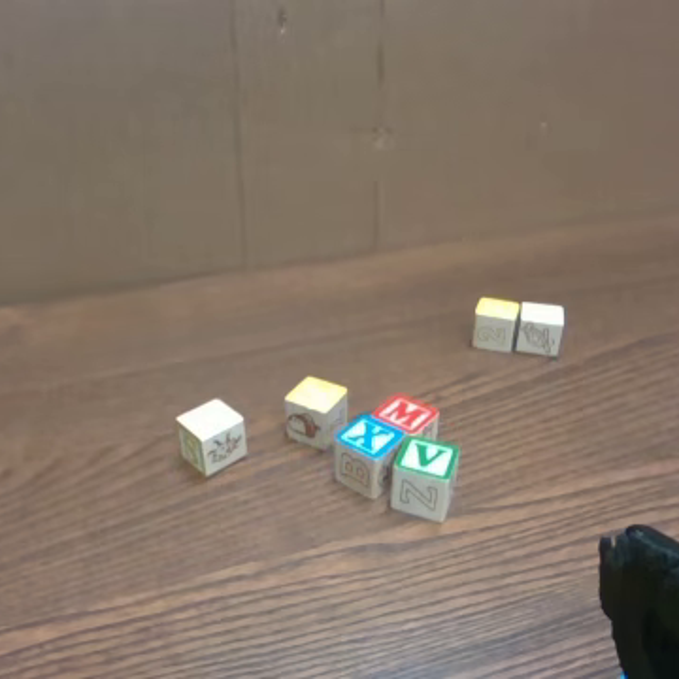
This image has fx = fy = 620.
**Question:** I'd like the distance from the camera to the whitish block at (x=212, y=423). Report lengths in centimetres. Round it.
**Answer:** Roughly 36 cm.

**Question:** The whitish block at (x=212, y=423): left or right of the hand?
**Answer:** From what I can see, left.

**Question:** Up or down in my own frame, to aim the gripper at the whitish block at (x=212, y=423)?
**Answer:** Move the gripper down.

